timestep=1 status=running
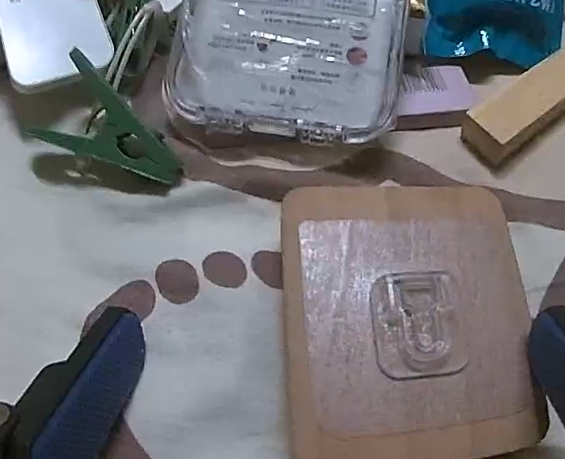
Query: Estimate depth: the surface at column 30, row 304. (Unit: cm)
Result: approx. 12 cm
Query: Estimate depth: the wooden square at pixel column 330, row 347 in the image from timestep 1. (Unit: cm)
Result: approx. 11 cm
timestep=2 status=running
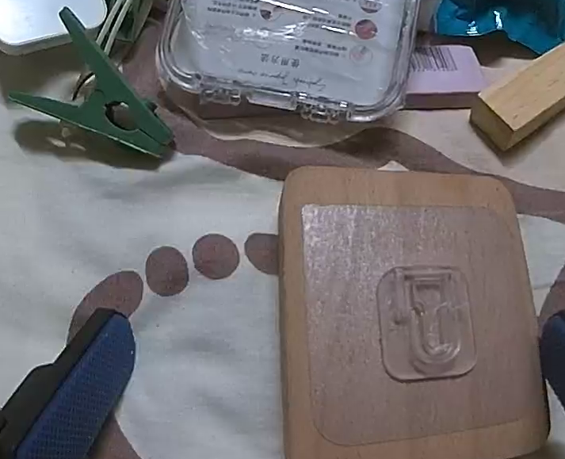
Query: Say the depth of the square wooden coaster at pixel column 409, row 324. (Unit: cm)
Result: approx. 10 cm
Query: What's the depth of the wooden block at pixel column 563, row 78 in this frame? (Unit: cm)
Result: approx. 14 cm
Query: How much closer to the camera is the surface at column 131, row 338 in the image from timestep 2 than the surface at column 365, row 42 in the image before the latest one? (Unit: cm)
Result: 3 cm
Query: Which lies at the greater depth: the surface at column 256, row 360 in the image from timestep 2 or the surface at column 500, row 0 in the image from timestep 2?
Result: the surface at column 500, row 0 in the image from timestep 2
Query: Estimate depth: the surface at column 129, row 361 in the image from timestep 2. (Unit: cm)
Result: approx. 11 cm
